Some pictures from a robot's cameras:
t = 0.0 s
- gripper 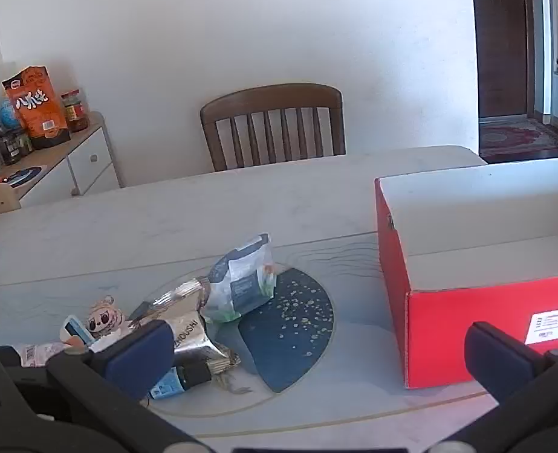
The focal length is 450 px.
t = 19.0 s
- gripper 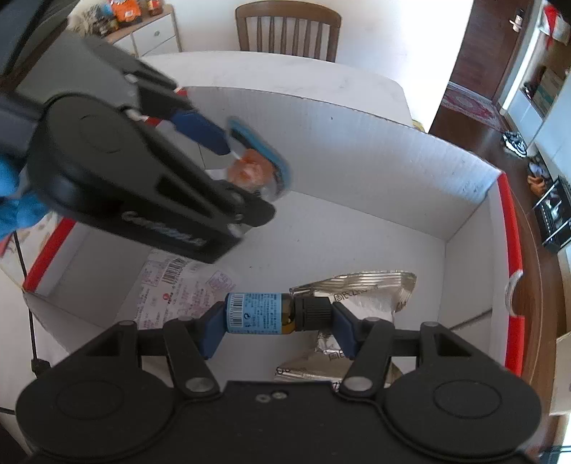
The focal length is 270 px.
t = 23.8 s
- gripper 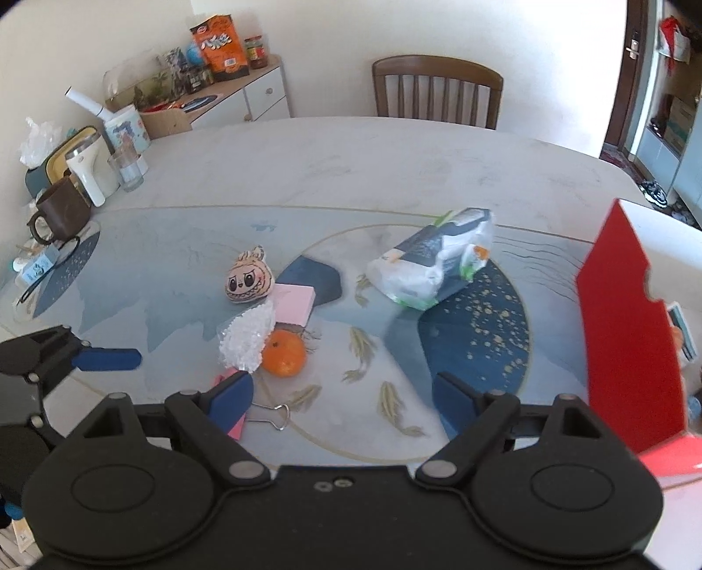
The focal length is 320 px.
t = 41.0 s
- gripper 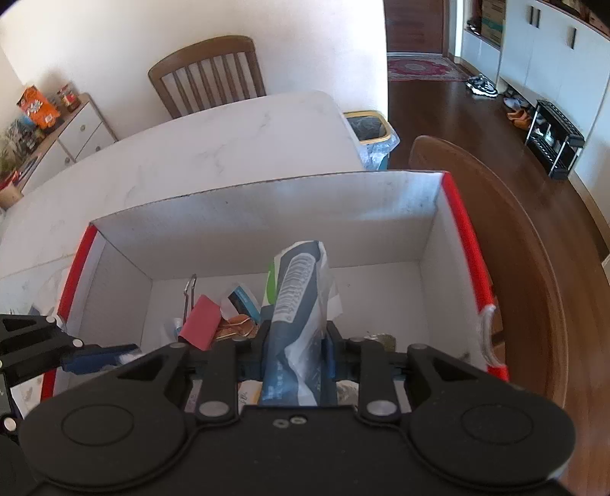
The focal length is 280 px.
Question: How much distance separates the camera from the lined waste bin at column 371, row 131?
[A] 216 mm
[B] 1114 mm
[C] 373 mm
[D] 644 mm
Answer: B

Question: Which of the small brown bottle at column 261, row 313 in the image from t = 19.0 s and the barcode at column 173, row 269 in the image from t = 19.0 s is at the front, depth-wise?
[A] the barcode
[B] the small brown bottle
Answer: B

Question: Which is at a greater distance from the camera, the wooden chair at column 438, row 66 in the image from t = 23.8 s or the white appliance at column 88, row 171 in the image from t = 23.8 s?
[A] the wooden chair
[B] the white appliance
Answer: A

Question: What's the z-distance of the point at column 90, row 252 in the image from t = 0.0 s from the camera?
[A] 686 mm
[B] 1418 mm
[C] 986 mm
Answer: A

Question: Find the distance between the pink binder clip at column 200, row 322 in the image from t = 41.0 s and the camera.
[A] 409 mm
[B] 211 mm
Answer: B

